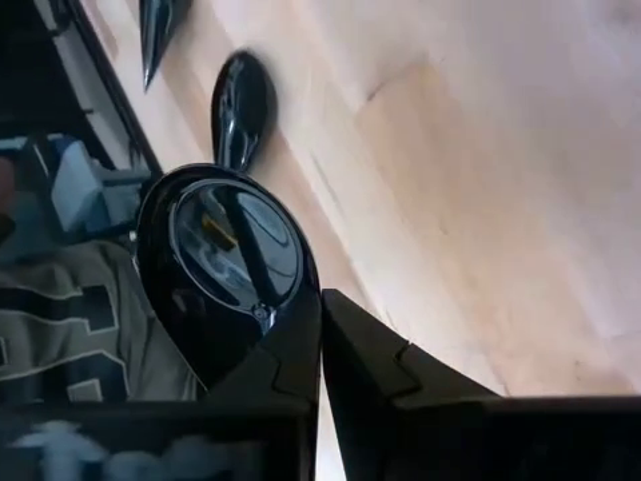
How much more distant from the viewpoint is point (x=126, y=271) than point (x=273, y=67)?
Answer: 19.2 in.
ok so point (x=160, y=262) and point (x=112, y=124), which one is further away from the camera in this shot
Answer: Point (x=112, y=124).
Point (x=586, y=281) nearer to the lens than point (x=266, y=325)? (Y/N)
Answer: N.
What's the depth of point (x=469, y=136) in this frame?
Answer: 6.6 in.
